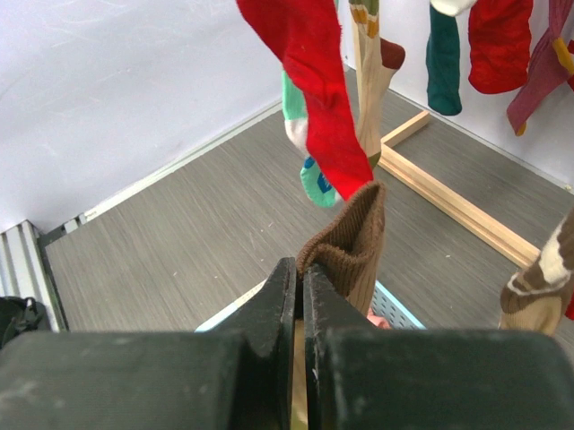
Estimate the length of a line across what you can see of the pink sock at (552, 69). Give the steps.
Physical size: about 5.0 cm
Edges: (530, 61), (568, 76)
Size in the image = sqrt((568 - 530)^2 + (76 - 61)^2) = 41 px
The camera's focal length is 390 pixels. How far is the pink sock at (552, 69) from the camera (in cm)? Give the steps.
Distance = focal length * physical size / size in the image = 390 * 5.0 / 41 = 47.6 cm
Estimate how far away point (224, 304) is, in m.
0.552
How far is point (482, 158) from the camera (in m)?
0.636
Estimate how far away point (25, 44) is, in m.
0.573
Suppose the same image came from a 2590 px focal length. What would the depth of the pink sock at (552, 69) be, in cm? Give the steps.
Distance = focal length * physical size / size in the image = 2590 * 5.0 / 41 = 315.9 cm
